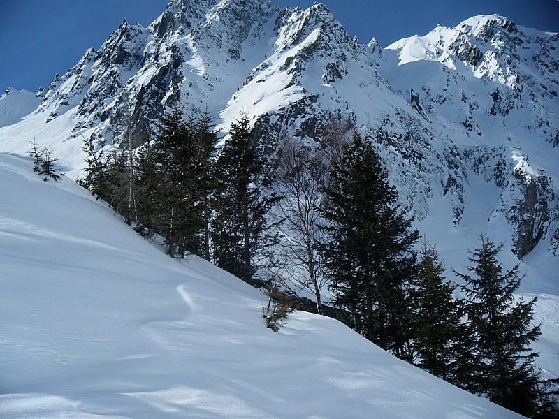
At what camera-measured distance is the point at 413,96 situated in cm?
6600

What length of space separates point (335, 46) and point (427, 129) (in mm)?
28437

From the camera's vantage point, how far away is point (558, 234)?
3944 centimetres

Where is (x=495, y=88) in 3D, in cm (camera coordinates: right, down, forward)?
(5764, -3242, 7662)

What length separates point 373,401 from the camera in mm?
3148

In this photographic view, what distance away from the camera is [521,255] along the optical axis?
1485 inches

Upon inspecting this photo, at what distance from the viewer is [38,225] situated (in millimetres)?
6195

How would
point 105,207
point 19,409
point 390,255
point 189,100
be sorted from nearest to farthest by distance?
point 19,409 → point 390,255 → point 105,207 → point 189,100

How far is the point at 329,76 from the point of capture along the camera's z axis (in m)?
53.7

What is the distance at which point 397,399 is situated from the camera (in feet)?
11.0

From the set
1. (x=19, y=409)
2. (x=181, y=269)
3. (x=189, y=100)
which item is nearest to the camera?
(x=19, y=409)

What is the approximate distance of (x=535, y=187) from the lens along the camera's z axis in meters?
41.8

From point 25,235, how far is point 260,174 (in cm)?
1244

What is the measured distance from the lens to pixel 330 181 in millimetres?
11336

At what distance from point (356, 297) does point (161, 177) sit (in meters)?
9.19

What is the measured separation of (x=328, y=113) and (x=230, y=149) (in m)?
32.9

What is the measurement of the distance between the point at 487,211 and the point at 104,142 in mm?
76779

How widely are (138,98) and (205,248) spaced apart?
74.8 metres

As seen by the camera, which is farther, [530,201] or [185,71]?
[185,71]

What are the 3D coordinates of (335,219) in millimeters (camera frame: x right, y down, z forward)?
(2019, 368, 10414)

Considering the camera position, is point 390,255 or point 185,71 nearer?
point 390,255

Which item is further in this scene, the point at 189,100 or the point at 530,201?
the point at 189,100

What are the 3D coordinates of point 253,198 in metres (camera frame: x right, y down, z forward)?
(-1.42, -0.59, 15.53)
